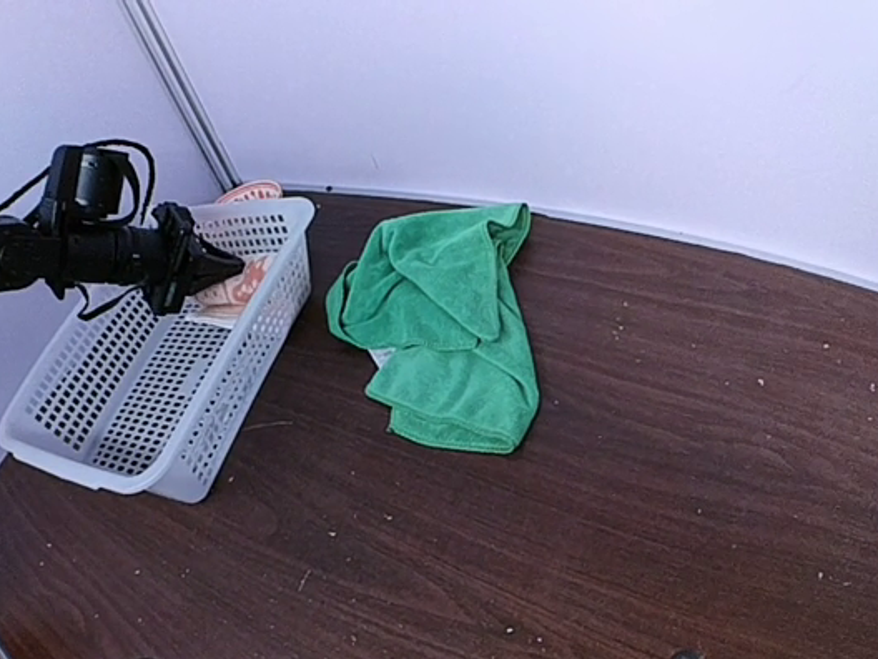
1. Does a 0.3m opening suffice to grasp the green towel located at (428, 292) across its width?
yep
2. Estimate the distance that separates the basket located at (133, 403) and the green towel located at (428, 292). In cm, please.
It comes to 35.2cm.
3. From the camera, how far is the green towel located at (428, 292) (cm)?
Looks like 51.8cm.
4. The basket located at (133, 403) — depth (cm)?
That's 58.8cm.
